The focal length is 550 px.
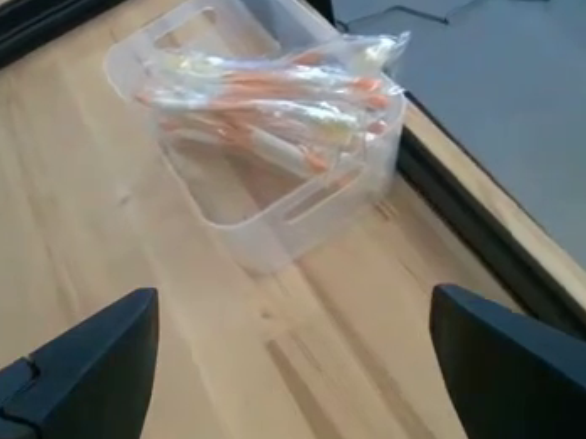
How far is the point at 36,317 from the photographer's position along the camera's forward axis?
1.253 feet

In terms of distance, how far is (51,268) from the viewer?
40.1 cm

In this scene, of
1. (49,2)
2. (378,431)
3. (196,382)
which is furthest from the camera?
(49,2)

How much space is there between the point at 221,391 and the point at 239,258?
0.08 m

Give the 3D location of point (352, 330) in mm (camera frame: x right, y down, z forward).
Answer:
(36, 68, 338)

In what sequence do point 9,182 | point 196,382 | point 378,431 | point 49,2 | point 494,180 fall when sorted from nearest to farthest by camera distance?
point 378,431 < point 196,382 < point 494,180 < point 9,182 < point 49,2

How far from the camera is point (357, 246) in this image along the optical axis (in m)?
0.37

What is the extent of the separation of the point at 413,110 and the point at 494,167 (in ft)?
3.45

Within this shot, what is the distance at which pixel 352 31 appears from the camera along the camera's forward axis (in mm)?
1699

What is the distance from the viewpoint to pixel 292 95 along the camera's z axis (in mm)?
318

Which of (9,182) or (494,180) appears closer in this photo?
(494,180)

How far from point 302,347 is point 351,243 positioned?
0.08m

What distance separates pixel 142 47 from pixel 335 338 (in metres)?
0.25

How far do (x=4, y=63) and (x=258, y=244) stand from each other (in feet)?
1.27

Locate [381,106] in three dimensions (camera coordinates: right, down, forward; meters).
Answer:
(0.049, -0.063, 0.307)

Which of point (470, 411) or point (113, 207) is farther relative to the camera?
point (113, 207)

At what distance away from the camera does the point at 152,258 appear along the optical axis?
390 millimetres

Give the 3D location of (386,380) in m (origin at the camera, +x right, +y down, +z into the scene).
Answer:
(0.053, 0.093, 0.320)

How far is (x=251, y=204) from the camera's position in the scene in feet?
1.30

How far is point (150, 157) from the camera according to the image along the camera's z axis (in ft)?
1.44

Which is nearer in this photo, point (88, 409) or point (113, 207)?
point (88, 409)

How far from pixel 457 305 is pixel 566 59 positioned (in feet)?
5.31

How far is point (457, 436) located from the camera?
30.0 cm
